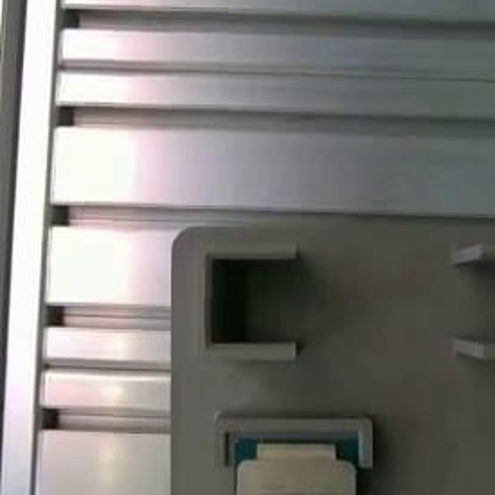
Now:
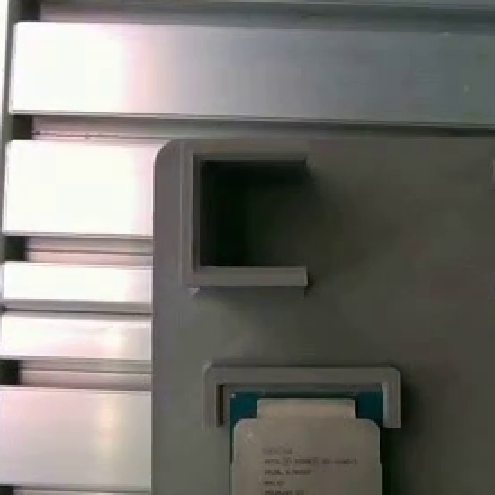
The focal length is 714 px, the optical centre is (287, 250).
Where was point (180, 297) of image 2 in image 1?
[195, 363]
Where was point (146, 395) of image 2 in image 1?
[166, 437]
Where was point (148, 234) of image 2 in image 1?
[167, 304]
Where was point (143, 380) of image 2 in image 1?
[163, 425]
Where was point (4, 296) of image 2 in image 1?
[47, 355]
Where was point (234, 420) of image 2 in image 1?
[238, 461]
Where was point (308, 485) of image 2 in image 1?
out of view
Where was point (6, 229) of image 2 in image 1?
[48, 300]
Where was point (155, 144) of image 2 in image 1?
[173, 230]
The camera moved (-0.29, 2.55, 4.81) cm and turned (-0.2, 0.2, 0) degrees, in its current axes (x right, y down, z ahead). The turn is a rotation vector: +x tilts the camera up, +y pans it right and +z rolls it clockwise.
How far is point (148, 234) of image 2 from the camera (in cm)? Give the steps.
Match in image 1: (167, 304)
Lens distortion: small
With the camera's turn undone = (167, 304) rotated by (0.2, -0.2, 0) degrees = (164, 302)
Disparity in y = 302 - 234 = 68 px
Pixels from centre = 302 - 250 = 52 px
Depth = (focal length * move down - pixels from centre * move ahead) / disparity = (714 * 2.55 - 52 * 4.81) / 68 = (1820.7 - 250.12) / 68 = 1570.58 / 68 = 23.1 cm
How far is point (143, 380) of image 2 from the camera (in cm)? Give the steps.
Match in image 1: (163, 425)
Lens distortion: small
With the camera's turn undone = (163, 425) rotated by (0.2, -0.2, 0) degrees = (161, 422)
Disparity in y = 422 - 380 = 42 px
Pixels from centre = 422 - 250 = 172 px
Depth = (focal length * move down - pixels from centre * move ahead) / disparity = (714 * 2.55 - 172 * 4.81) / 42 = (1820.7 - 827.32) / 42 = 993.38 / 42 = 23.7 cm
